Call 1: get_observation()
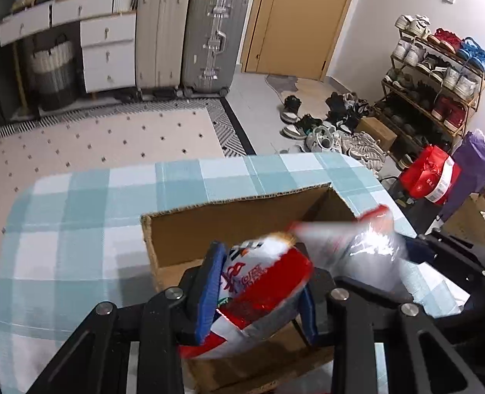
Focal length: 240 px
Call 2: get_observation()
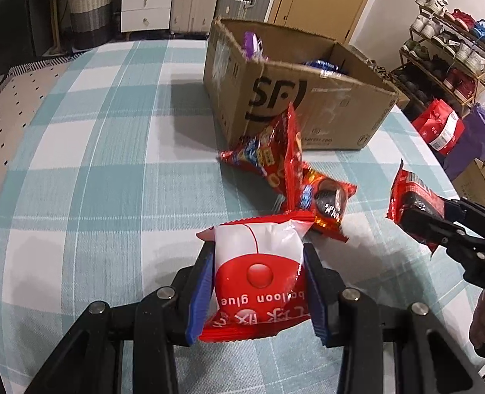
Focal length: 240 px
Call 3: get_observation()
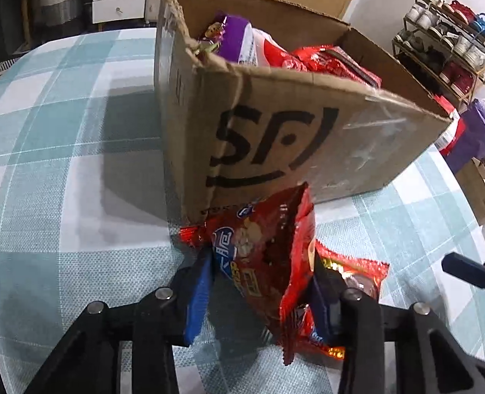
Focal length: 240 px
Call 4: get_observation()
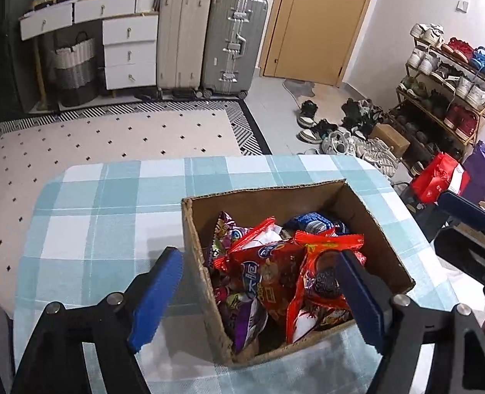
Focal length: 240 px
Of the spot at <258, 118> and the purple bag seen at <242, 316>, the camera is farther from the spot at <258, 118>.
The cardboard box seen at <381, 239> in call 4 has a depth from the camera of 26.7 centimeters.
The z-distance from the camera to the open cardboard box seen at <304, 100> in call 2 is 24.0 centimeters.
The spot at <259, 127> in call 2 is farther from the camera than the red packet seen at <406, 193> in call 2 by 7.9 centimeters.
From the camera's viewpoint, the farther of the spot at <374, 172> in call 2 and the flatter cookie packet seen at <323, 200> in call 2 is the spot at <374, 172> in call 2.
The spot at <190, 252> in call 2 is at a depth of 21.6 centimeters.
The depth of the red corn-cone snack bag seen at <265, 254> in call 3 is 9.3 centimeters.
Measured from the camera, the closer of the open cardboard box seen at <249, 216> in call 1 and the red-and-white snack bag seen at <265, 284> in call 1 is the red-and-white snack bag.
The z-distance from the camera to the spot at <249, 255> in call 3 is 10.0 centimeters.
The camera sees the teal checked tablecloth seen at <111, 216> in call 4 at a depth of 35.9 centimeters.
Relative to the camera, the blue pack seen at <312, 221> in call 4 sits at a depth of 32.6 centimeters.
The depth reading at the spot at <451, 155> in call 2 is 101.5 centimeters.
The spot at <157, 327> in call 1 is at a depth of 6.1 centimeters.
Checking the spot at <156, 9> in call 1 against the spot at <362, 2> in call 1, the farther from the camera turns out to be the spot at <362, 2> in call 1.
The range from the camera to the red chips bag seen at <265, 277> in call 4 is 19.1 centimeters.
